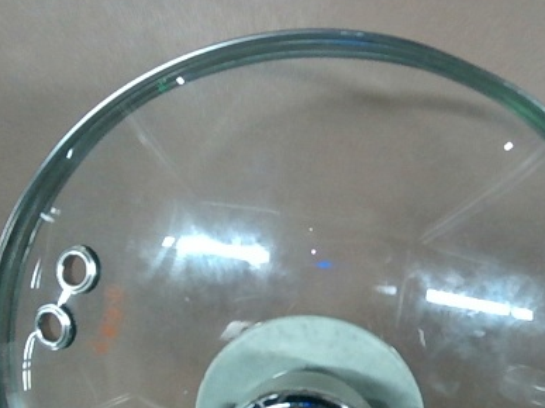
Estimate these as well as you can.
Query: How far is the spot at (435, 206) to the spot at (304, 182), in centimetres? Tell me briefly.
Result: Around 6.3 cm, point to point.
Query: distance from camera to the spot at (333, 403), in centimetres? Tell me briefly.
Result: Estimated at 13.3 cm.
Query: Estimate the camera's range to the spot at (430, 213). Give it in centimetres. Answer in a sentence.
Result: Its depth is about 25.0 cm.
Query: The spot at (430, 213) from the spot at (131, 290), distance, in centimetres? Tell me briefly.
Result: roughly 15.1 cm
Query: Depth to the spot at (27, 111), please. Give it in centimetres. Tell me briefly.
Result: Depth: 28.7 cm.
Query: What's the camera depth reading for the spot at (131, 290), in centimetres? Tell me briefly.
Result: Somewhere near 27.7 cm.
Query: what is distance of the spot at (59, 72) to the camera
Give it in centimetres. Answer in a sentence.
Result: I'd say 28.1 cm.
Query: Give the 3D distance separating the spot at (27, 111) and the spot at (333, 403). Give it in centimetres. Tell me briefly.
Result: Around 22.4 cm.
